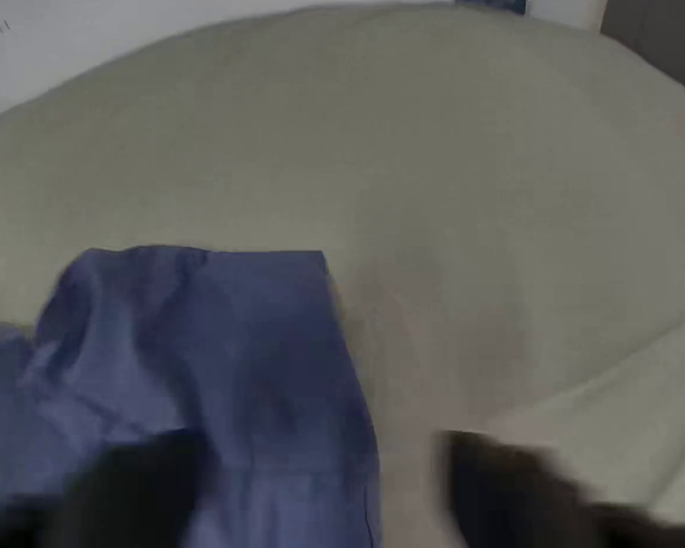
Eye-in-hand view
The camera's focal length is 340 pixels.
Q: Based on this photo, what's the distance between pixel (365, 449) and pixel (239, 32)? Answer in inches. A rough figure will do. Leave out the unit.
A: 26
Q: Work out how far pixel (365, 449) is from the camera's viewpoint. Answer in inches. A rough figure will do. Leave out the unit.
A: 6
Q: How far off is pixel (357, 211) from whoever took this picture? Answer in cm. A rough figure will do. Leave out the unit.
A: 22
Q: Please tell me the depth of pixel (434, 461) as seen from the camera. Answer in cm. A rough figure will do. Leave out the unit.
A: 14
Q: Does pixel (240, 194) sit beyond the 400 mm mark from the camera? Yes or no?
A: No.
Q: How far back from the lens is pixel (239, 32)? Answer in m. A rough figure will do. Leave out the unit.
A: 0.50
